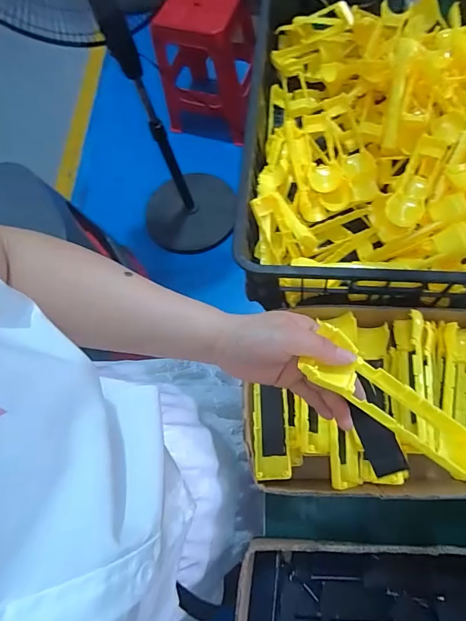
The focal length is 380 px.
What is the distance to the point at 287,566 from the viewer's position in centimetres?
45.8

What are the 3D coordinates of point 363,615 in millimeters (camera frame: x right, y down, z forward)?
(154, 349, 429)

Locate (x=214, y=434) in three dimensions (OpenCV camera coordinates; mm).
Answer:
(-17, 157, 505)

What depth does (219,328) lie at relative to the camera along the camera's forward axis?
317mm

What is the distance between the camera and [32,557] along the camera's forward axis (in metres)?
0.194

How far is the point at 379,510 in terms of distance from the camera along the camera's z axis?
494 millimetres

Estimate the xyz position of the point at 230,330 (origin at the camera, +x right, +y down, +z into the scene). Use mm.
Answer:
(2, 15, 312)

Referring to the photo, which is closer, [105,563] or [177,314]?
[105,563]

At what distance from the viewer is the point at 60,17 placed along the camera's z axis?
0.801 meters

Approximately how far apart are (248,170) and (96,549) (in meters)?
0.475

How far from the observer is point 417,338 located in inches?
18.07

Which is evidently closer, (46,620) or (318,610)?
(46,620)

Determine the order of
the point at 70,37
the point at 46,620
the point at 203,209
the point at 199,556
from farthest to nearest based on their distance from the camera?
1. the point at 203,209
2. the point at 70,37
3. the point at 199,556
4. the point at 46,620

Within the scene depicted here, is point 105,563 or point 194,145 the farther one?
point 194,145

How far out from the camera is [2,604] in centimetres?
18.2

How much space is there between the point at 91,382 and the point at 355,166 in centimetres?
51.8

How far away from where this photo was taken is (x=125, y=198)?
1719 mm

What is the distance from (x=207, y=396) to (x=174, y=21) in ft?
4.666

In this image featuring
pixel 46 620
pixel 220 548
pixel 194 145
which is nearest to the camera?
pixel 46 620

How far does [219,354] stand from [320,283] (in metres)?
0.244

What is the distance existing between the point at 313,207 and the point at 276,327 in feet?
1.144

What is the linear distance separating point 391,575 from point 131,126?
1626mm

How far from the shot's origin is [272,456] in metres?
0.475
